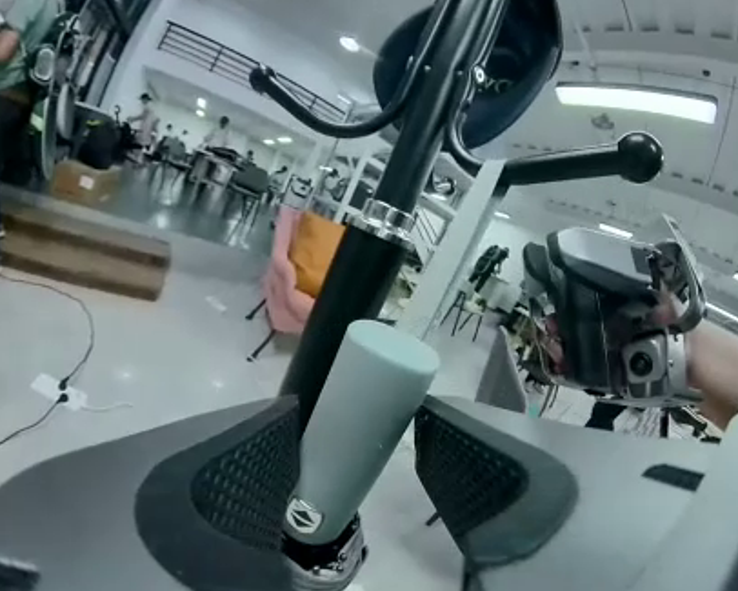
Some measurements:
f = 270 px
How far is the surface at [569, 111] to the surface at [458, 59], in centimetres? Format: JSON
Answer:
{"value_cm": 316.6}
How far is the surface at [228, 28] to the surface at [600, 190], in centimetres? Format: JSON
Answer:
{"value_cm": 809.6}
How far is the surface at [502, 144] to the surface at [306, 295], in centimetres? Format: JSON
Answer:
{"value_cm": 362.8}
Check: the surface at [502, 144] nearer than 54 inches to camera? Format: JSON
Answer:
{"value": false}
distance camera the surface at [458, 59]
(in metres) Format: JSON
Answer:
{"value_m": 0.148}
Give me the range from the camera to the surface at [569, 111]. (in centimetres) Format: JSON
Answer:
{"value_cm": 202.8}
